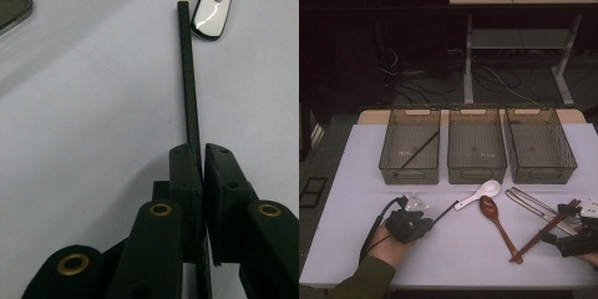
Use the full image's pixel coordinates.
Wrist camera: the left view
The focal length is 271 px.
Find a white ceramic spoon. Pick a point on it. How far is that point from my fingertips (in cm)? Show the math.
Where the fingertips would meet: at (199, 164), depth ~ 11.2 cm
White ceramic spoon: at (211, 15), depth ~ 13.8 cm
Ahead = object depth - fingertip depth = 13.8 - 11.2 = 2.6 cm
Right of the fingertips ~ 0.9 cm
Down from the fingertips ~ -7.5 cm
Total distance = sqrt(ahead**2 + right**2 + down**2) = sqrt(2.6**2 + 0.9**2 + (-7.5)**2) = 8.0 cm
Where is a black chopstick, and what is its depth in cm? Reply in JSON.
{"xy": [188, 80], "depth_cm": 12.8}
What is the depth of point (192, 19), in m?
0.14
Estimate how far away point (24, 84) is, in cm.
12.7
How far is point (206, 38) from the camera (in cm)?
13.9
